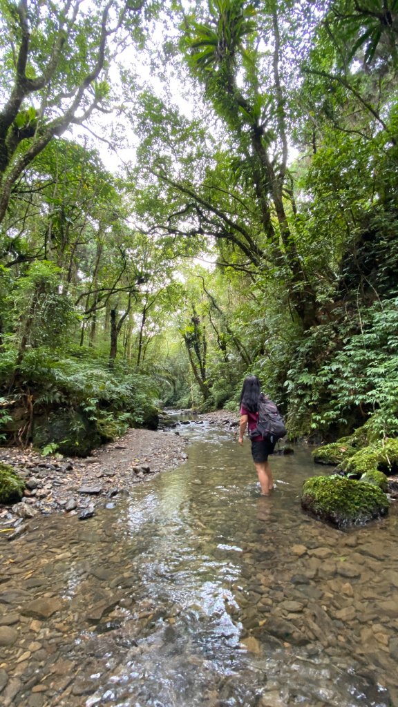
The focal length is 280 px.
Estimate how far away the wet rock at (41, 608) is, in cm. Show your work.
Edges: (25, 616), (59, 599)
Actual size ≈ 34.1 cm
Apparent size = √((59 - 25)² + (616 - 599)²) = 38 px
Depth = focal length · actual size / apparent size = 280 · 34.1 / 38 = 251.3 cm
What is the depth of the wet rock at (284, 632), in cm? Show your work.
Edges: (265, 621), (308, 642)
Actual size ≈ 38.5 cm
Apparent size = √((308 - 265)² + (642 - 621)²) = 48 px
Depth = focal length · actual size / apparent size = 280 · 38.5 / 48 = 224.6 cm
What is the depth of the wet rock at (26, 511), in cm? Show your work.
Edges: (12, 507), (36, 514)
Actual size ≈ 39.5 cm
Apparent size = √((36 - 12)² + (514 - 507)²) = 25 px
Depth = focal length · actual size / apparent size = 280 · 39.5 / 25 = 442.4 cm
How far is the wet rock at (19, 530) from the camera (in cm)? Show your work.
Edges: (7, 540), (28, 524)
Actual size ≈ 36.9 cm
Apparent size = √((28 - 7)² + (540 - 524)²) = 26 px
Depth = focal length · actual size / apparent size = 280 · 36.9 / 26 = 397.4 cm
